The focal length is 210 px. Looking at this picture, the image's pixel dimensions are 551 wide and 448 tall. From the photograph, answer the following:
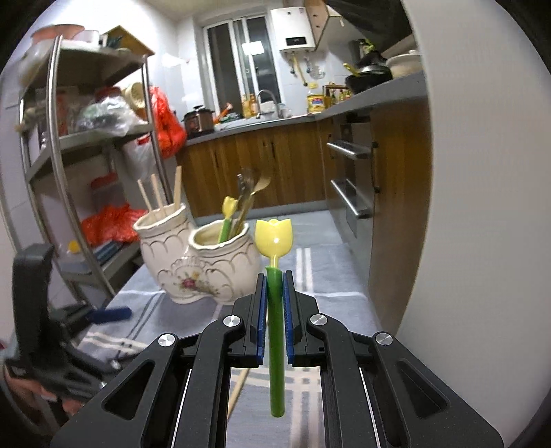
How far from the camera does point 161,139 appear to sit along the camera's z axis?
1.254 m

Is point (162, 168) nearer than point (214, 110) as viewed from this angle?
Yes

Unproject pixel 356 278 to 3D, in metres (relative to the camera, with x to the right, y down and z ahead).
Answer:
(0.116, 0.074, 0.284)

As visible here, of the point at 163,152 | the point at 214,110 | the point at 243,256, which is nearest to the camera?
the point at 243,256

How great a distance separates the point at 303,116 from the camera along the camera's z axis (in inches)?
55.70

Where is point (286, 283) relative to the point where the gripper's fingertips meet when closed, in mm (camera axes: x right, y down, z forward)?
(4, -7, -20)

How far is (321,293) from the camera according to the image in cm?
27.0

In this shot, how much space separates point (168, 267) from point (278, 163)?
147.7 cm

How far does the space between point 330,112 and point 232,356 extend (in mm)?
1022

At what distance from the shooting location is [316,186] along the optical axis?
167.8cm

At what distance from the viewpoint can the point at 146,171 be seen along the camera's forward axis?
1.044 m

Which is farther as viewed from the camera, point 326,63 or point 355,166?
point 326,63

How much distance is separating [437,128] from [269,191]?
1.614 m

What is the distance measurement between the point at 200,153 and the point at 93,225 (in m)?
1.171

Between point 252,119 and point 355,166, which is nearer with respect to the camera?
point 355,166

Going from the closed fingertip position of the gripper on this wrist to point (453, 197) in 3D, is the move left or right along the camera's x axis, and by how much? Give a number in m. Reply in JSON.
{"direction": "right", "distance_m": 0.145}

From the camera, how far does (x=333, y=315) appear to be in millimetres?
229

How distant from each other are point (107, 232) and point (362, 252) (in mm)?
981

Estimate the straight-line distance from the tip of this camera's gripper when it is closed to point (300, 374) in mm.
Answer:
116

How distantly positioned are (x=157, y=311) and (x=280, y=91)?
220.6 centimetres

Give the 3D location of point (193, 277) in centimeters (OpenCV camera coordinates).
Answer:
(-10.8, 6.5, 25.7)

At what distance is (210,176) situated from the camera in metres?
1.674

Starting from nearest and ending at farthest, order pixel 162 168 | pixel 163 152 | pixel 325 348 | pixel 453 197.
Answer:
1. pixel 325 348
2. pixel 453 197
3. pixel 162 168
4. pixel 163 152

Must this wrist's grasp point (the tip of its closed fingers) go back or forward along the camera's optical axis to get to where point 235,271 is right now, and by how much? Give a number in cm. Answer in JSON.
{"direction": "forward", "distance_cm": 11.5}

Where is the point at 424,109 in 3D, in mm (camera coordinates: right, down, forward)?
(246, -196, 247)

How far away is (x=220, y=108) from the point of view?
2.022m

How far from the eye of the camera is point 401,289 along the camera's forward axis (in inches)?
17.53
